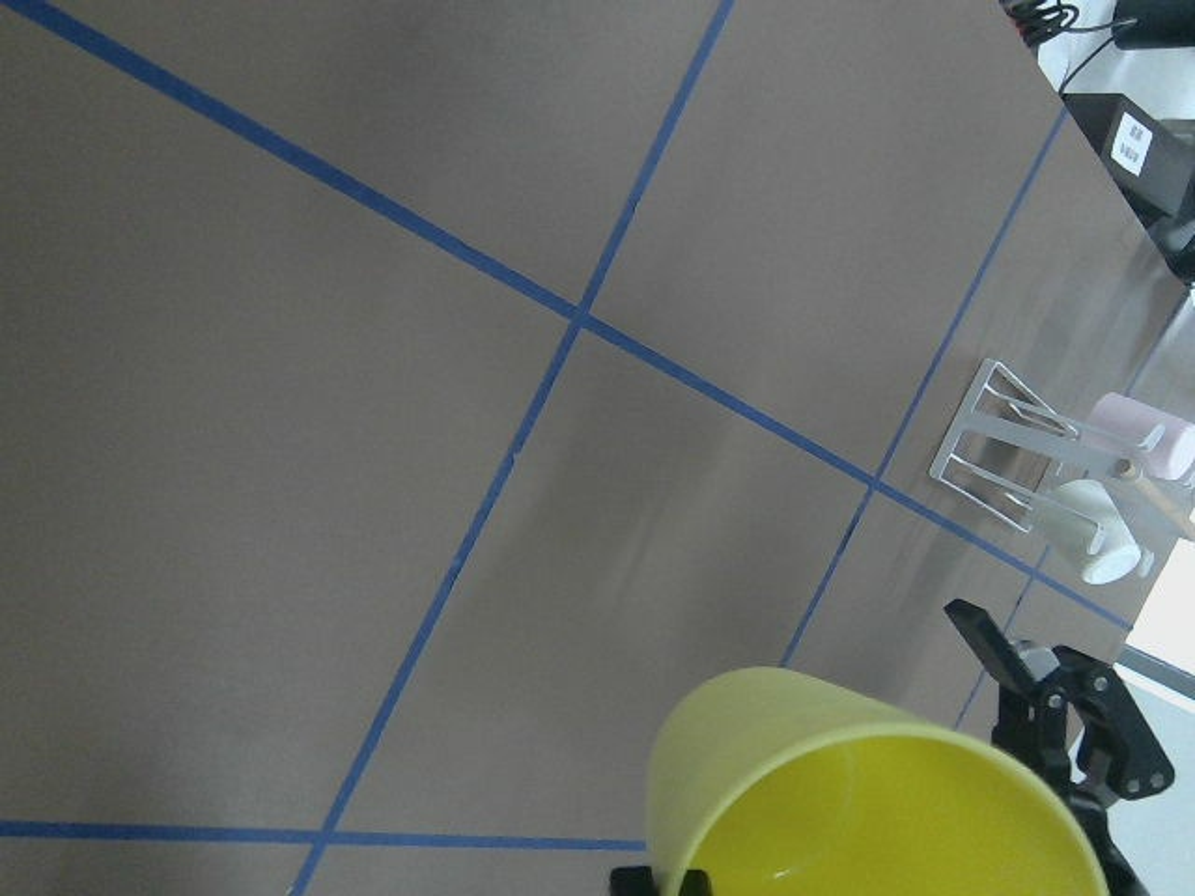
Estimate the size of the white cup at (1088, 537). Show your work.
Actual size ≈ 9.9 cm
Endpoints: (1059, 488), (1113, 579)
Apparent size = sqrt((1113 - 1059)^2 + (579 - 488)^2) = 106 px
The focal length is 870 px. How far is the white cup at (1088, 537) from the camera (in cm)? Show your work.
Depth = focal length * actual size / apparent size = 870 * 9.9 / 106 = 81.3 cm
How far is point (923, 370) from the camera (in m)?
0.82
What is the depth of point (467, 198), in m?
0.51
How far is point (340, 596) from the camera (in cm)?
54.0
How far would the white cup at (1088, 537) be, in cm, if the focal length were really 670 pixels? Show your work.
Depth = focal length * actual size / apparent size = 670 * 9.9 / 106 = 62.6 cm
